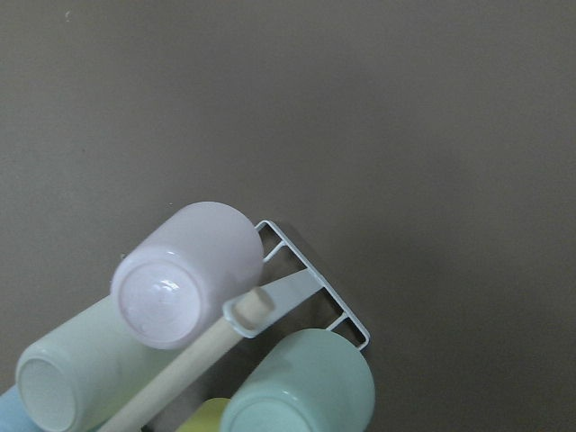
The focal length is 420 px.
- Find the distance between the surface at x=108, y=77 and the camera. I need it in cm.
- Close to 42.1 centimeters.
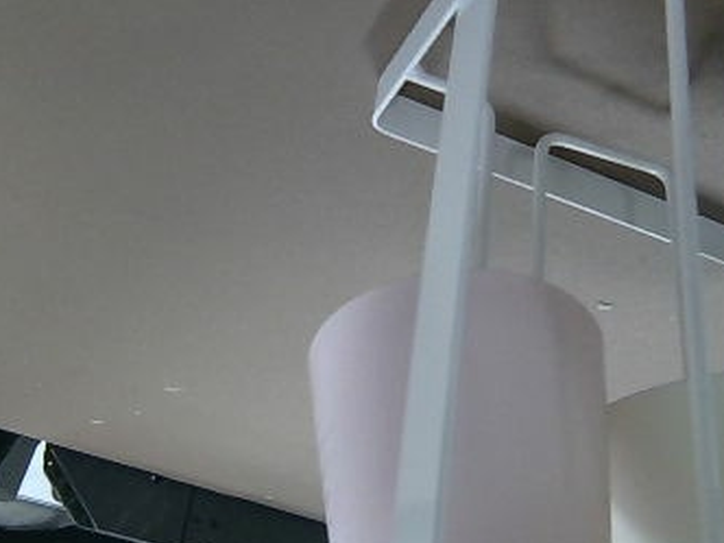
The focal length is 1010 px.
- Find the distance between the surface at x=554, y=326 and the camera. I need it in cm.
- Close to 23.1 centimeters.
